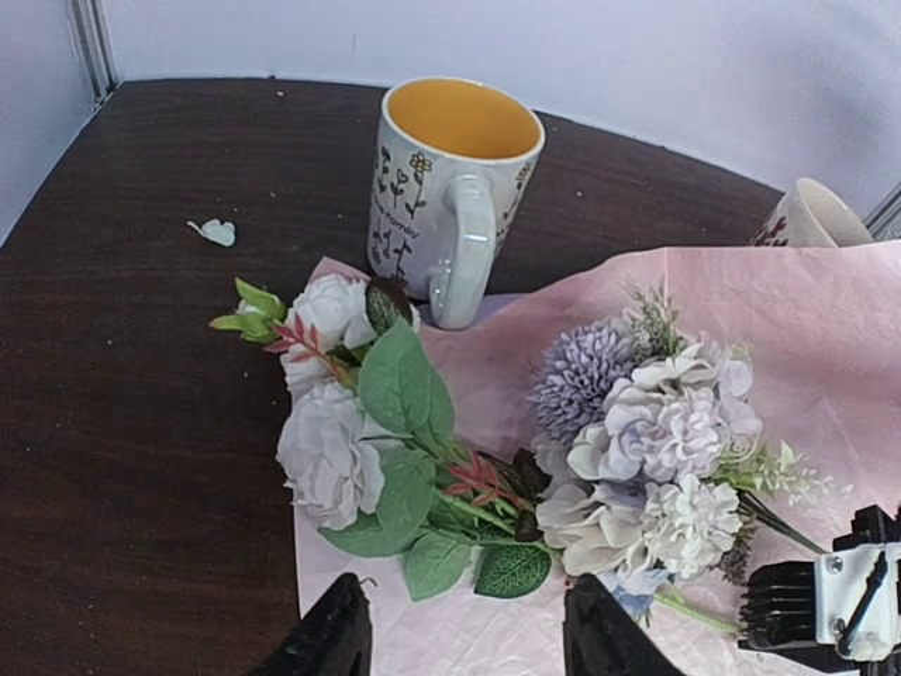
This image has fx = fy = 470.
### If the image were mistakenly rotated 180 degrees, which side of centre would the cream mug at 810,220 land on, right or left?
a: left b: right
a

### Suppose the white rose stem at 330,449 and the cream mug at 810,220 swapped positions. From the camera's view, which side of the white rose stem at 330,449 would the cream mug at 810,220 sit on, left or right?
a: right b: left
b

